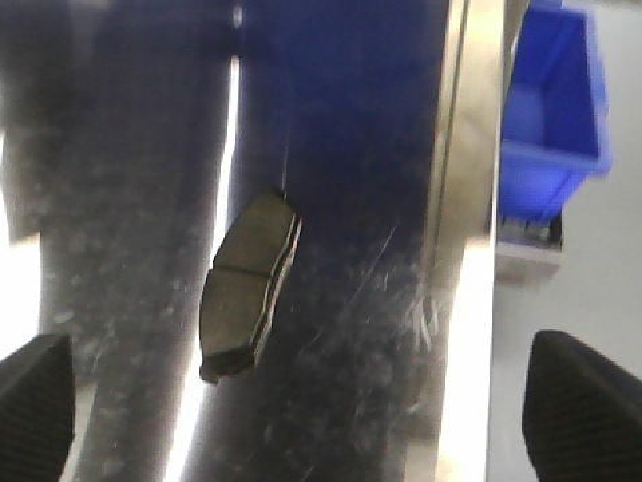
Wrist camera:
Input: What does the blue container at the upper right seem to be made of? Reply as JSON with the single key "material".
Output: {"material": "plastic"}
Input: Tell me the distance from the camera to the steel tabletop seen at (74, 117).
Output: About 0.438 meters
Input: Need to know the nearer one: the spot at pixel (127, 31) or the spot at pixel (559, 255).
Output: The spot at pixel (127, 31)
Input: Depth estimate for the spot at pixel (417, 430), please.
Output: About 0.311 meters
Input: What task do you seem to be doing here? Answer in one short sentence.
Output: I seem to be lining up my open gripper to pick up the dark, elongated object from the shiny surface.
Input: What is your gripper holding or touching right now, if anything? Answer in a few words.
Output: Nothing, it's open and empty.
